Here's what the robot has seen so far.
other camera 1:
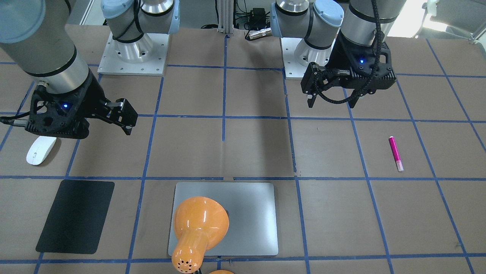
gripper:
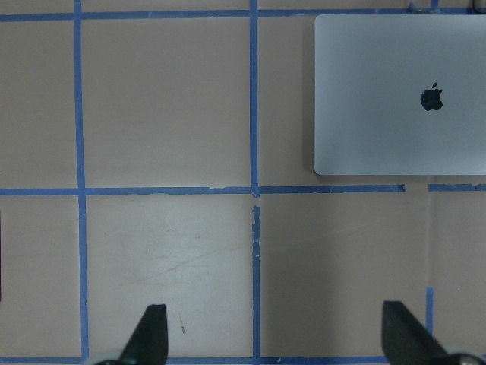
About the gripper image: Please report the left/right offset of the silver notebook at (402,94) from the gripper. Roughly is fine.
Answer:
Right 197 mm.
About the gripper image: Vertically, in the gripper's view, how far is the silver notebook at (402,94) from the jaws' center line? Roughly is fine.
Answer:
Up 141 mm.
